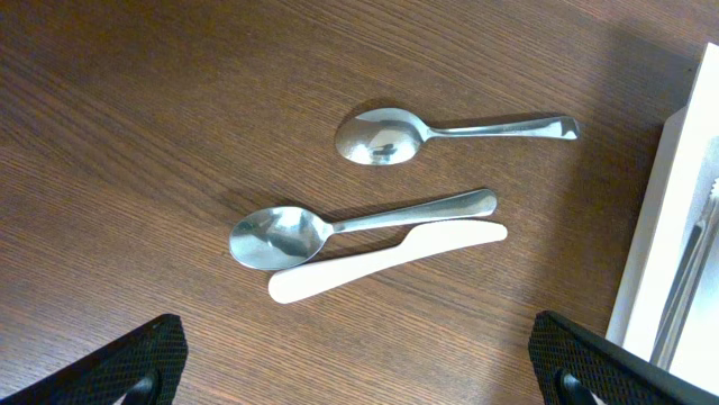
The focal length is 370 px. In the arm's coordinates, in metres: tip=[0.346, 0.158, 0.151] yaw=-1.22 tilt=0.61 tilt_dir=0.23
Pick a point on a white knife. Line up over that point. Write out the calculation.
White knife: at (306, 280)
Going straight down, the gripper lands at: (340, 286)
Offset right in the image ≈ -0.024 m
Offset up in the image ≈ 0.004 m
Image right, in the arm's axes = (cos(yaw), sin(yaw)) = (cos(-1.22), sin(-1.22)) = (0.344, -0.939)
Image up, in the arm's axes = (-sin(yaw), cos(yaw)) = (0.939, 0.344)
Move = offset right * image right + offset up * image up = -0.024 * (0.344, -0.939) + 0.004 * (0.939, 0.344) = (-0.004, 0.024) m
Target = tip + move = (0.346, 0.158) + (-0.004, 0.024) = (0.342, 0.182) m
Distance to move = sqrt((-0.004)^2 + 0.024^2) = 0.024 m
Already lined up (within 0.02 m)? 0.024 >= 0.02, so no
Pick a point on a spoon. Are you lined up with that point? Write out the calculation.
Spoon: at (380, 138)
Going straight down, the gripper lands at: (340, 286)
Offset right in the image ≈ 0.027 m
Offset up in the image ≈ 0.105 m
Image right, in the arm's axes = (cos(yaw), sin(yaw)) = (cos(-1.22), sin(-1.22)) = (0.344, -0.939)
Image up, in the arm's axes = (-sin(yaw), cos(yaw)) = (0.939, 0.344)
Move = offset right * image right + offset up * image up = 0.027 * (0.344, -0.939) + 0.105 * (0.939, 0.344) = (0.108, 0.011) m
Target = tip + move = (0.346, 0.158) + (0.108, 0.011) = (0.454, 0.169) m
Distance to move = sqrt(0.108^2 + 0.011^2) = 0.109 m
Lined up (within 0.02 m)? 0.109 >= 0.02, so no
